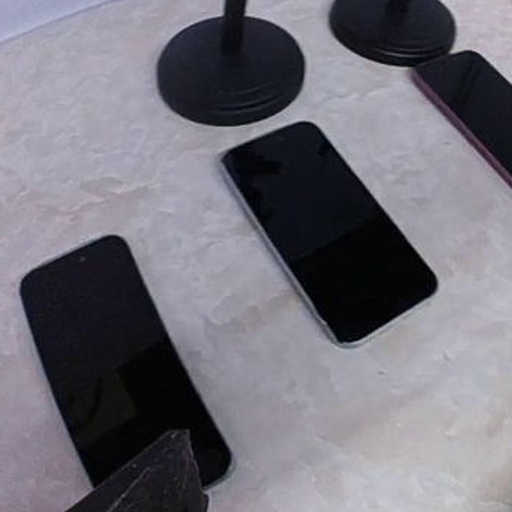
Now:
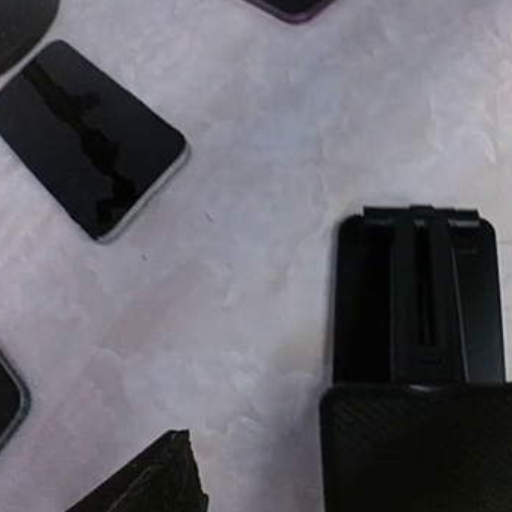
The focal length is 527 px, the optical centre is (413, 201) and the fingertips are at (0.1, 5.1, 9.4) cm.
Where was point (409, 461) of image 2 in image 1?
out of view
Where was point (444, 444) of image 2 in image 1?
out of view
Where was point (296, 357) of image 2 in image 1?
[498, 491]
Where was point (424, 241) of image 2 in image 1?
out of view
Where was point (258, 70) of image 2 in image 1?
[497, 236]
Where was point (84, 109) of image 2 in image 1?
[337, 207]
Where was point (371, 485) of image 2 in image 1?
out of view
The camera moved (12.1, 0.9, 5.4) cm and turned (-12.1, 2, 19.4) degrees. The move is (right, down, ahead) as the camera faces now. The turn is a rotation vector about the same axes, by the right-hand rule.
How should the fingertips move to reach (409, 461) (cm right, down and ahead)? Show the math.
In image 1: out of view, so can't triangulate
Depth by eye: about 14.7 cm
Right of the camera: about -0.1 cm
Down from the camera: about 7.9 cm
Offset = (right, down, depth) - fingertips = (-0.1, 7.9, 14.7) - (0.1, 5.1, 9.4) = (-0.2, 2.8, 5.3) cm
Is that point where the fingertips would close? no
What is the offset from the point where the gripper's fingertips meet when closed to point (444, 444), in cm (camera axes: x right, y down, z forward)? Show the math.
In image 1: out of view, so can't triangulate
Depth by eye: about 14.7 cm
Right of the camera: about 0.9 cm
Down from the camera: about 7.3 cm
Offset = (right, down, depth) - fingertips = (0.9, 7.3, 14.7) - (0.1, 5.1, 9.4) = (0.8, 2.2, 5.3) cm
Is that point where the fingertips would close? no
